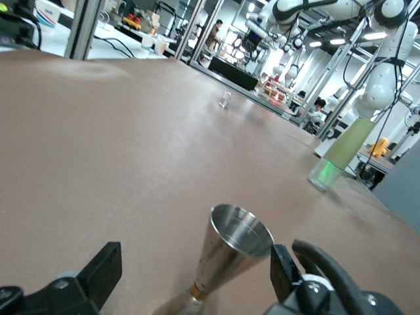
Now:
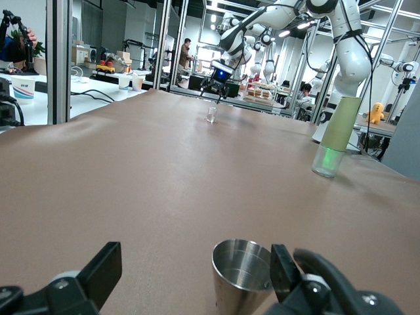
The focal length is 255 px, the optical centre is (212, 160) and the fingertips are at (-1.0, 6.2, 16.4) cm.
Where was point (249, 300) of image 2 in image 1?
[236, 263]
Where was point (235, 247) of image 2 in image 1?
[233, 214]
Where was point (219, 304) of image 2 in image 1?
[203, 261]
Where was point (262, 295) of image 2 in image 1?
[250, 261]
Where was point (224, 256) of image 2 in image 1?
[220, 219]
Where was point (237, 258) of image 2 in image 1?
[232, 226]
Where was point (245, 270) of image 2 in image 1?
[236, 239]
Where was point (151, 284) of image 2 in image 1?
[133, 233]
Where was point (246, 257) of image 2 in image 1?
[240, 227]
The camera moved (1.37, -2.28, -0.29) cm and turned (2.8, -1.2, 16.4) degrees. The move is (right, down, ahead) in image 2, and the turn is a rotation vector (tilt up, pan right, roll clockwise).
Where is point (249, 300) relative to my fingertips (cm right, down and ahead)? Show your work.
Same point in image 1: (236, 263)
Lens distortion: small
Without the rotation = (236, 263) rotated by (-2.8, 1.2, -16.4) degrees = (272, 266)
Disparity in y = 266 - 300 = -34 px
Pixels from centre = 266 - 160 = 106 px
Depth = (focal length * move down - pixels from centre * move ahead) / disparity = (255 * (-2.28) - 106 * (-0.29)) / (-34) = (-581.4 - (-30.74)) / (-34) = -550.66 / (-34) = 16.2 cm
Right of the camera = (x - centre x) * depth / focal length = (249 - 212) * 16.2 / 255 = 2.4 cm
Down from the camera = (y - centre y) * depth / focal length = (300 - 160) * 16.2 / 255 = 8.9 cm
From the fingertips = (right, down, depth) - fingertips = (2.4, 8.9, 16.2) - (-1.0, 6.2, 16.4) = (3.4, 2.7, -0.2) cm
Would closing now pinch that exact spot? no
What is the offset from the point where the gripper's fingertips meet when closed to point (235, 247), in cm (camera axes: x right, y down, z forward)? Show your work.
Same point in image 1: (233, 214)
Lens distortion: small
Without the rotation = (233, 214) rotated by (-2.8, 1.2, -16.4) degrees = (255, 218)
Disparity in y = 218 - 247 = -29 px
Pixels from centre = 218 - 160 = 58 px
Depth = (focal length * move down - pixels from centre * move ahead) / disparity = (255 * (-2.28) - 58 * (-0.29)) / (-29) = (-581.4 - (-16.82)) / (-29) = -564.58 / (-29) = 19.5 cm
Right of the camera = (x - centre x) * depth / focal length = (235 - 212) * 19.5 / 255 = 1.8 cm
Down from the camera = (y - centre y) * depth / focal length = (247 - 160) * 19.5 / 255 = 6.7 cm
From the fingertips = (right, down, depth) - fingertips = (1.8, 6.7, 19.5) - (-1.0, 6.2, 16.4) = (2.8, 0.5, 3.1) cm
Would closing now pinch that exact spot? no
